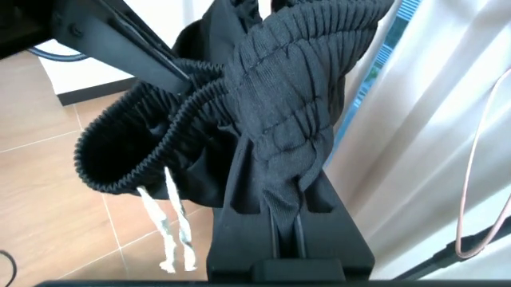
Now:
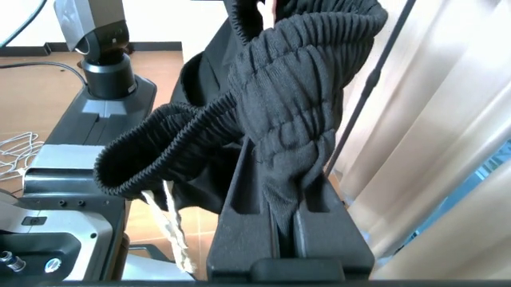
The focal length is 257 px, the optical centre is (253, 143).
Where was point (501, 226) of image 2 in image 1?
[376, 152]
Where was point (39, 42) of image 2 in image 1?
out of view
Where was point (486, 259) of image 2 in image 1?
[372, 182]
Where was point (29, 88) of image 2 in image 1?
out of view
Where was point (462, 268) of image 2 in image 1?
[359, 194]
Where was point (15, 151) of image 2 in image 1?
out of view
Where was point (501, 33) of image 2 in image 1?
out of view
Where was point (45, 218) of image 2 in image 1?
out of view
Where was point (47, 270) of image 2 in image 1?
out of view
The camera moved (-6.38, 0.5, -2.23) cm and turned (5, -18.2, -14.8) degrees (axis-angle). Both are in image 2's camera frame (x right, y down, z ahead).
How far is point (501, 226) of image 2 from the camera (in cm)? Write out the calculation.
In image 1: (376, 152)
Lens distortion: too large to triangulate
Depth: about 66.6 cm
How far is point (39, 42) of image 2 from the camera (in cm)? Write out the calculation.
In image 1: out of view, so can't triangulate
Depth: about 211.3 cm
